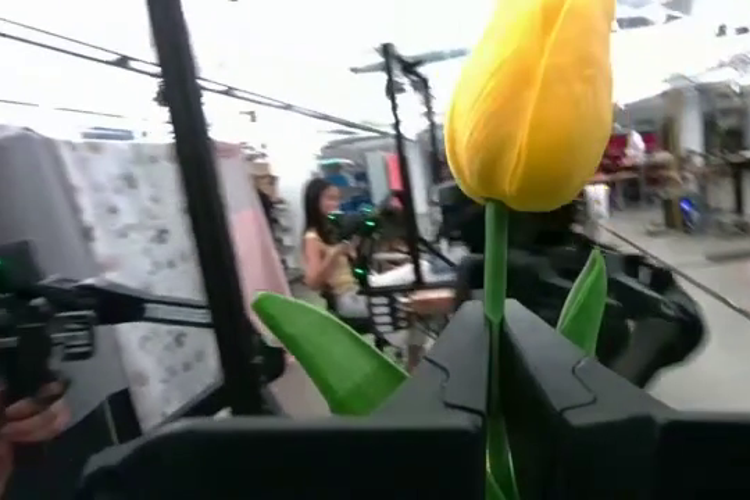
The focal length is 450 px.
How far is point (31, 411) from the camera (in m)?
0.531
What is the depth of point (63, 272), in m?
2.121
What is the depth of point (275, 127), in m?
4.535
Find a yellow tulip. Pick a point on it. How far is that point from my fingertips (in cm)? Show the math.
Where the fingertips would meet: at (481, 325), depth ≈ 10.9 cm
Yellow tulip: at (529, 89), depth ≈ 8.6 cm
Ahead = object depth - fingertip depth = 8.6 - 10.9 = -2.3 cm
Right of the fingertips ≈ 0.7 cm
Down from the fingertips ≈ -4.9 cm
Distance = √(ahead² + right² + down²) = √((-2.3)² + 0.7² + (-4.9)²) = 5.5 cm
